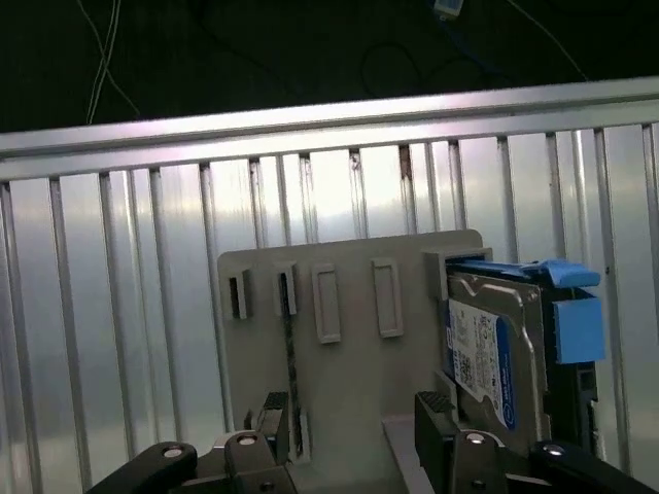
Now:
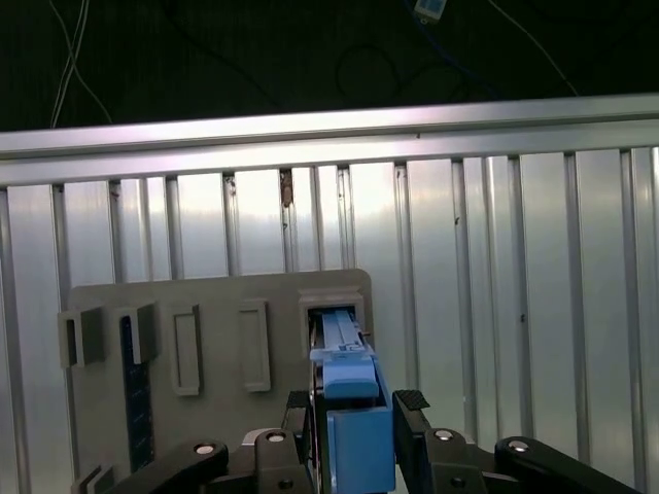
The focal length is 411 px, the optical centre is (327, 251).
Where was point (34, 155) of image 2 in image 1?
[181, 139]
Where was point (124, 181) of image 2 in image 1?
[262, 159]
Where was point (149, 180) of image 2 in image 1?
[285, 158]
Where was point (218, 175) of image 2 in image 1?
[346, 151]
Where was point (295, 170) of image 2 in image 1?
[412, 146]
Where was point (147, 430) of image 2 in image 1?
[294, 375]
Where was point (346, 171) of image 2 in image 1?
[455, 146]
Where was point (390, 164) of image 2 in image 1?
[494, 138]
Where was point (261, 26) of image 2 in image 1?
[286, 26]
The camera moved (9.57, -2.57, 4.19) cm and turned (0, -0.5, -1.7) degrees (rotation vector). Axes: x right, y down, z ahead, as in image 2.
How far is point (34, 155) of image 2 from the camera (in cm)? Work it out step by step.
Match in image 1: (181, 139)
Lens distortion: small
Without the rotation = (181, 139) rotated by (0, 0.5, 1.7) degrees = (188, 135)
Disparity in x = 188 - 34 = 154 px
Pixels from centre = 188 - 327 = -139 px
Depth = (focal length * move right - pixels from centre * move ahead) / disparity = (411 * 9.57 - (-139) * 4.19) / 154 = (3933.27 - (-582.41)) / 154 = 4515.68 / 154 = 29.3 cm
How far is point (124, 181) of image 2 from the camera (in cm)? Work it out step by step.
Match in image 1: (262, 159)
Lens distortion: small
Without the rotation = (262, 159) rotated by (0, 0.5, 1.7) degrees = (268, 157)
Disparity in x = 268 - 124 = 144 px
Pixels from centre = 268 - 327 = -59 px
Depth = (focal length * move right - pixels from centre * move ahead) / disparity = (411 * 9.57 - (-59) * 4.19) / 144 = (3933.27 - (-247.21)) / 144 = 4180.48 / 144 = 29.0 cm
